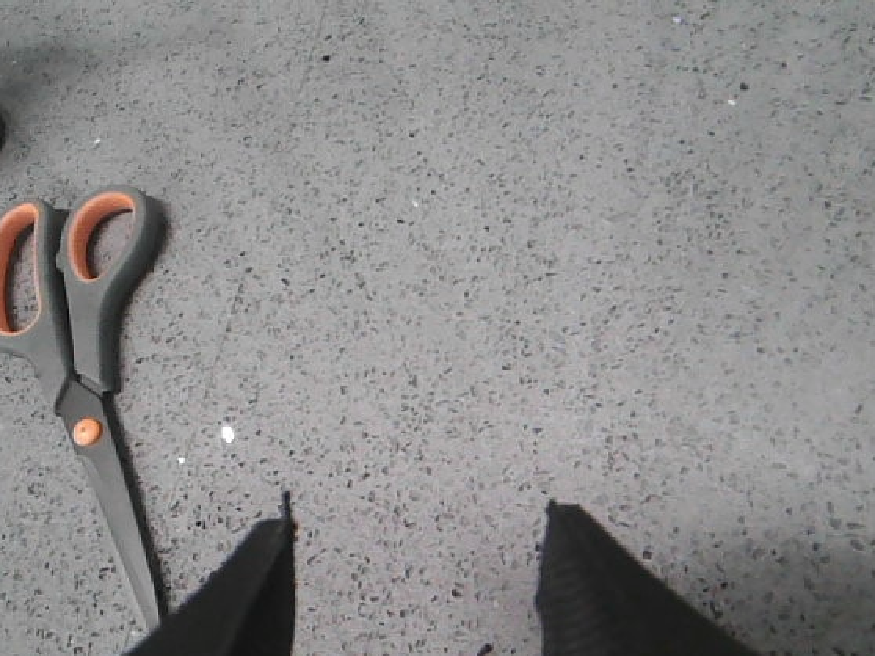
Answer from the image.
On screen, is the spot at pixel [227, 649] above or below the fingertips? below
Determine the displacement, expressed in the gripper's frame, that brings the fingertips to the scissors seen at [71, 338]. 13.2 centimetres left, then 2.5 centimetres down, then 18.4 centimetres forward
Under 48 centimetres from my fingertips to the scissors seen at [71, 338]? yes
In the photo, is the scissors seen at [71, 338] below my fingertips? no
